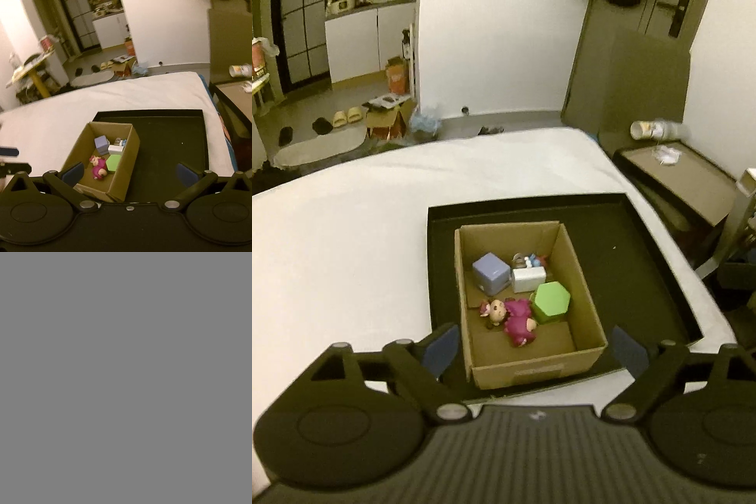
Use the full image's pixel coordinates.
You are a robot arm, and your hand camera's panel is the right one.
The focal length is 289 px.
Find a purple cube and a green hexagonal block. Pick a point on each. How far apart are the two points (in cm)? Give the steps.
Purple cube: at (491, 273), depth ≈ 39.1 cm
Green hexagonal block: at (552, 301), depth ≈ 38.6 cm
Difference across the image ≈ 9.1 cm
Depth difference = 39.1 − 38.6 = 0.5 cm
Straight-line distance = √(difference across the image² + depth difference²) = √(9.1² + 0.5²) = 9.1 cm
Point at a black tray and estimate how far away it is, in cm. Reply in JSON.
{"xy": [638, 271], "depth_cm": 48.0}
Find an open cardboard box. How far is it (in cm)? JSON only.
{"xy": [583, 286], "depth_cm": 35.6}
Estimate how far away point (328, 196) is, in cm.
48.8
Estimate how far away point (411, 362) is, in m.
0.079
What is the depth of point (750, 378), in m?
0.066
